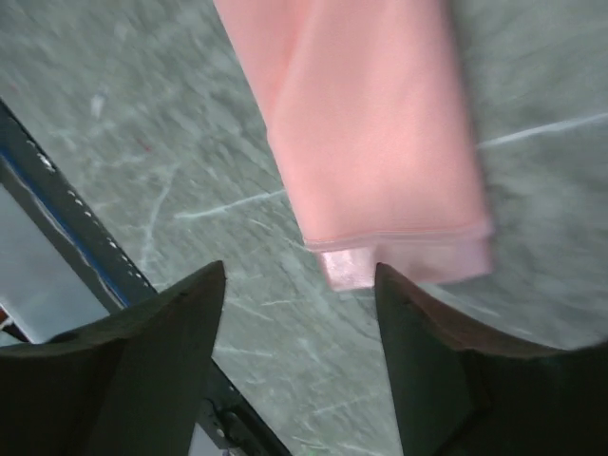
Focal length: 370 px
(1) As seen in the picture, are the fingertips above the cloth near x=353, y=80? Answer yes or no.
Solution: No.
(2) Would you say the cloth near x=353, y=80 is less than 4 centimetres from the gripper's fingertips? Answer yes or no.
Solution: No.
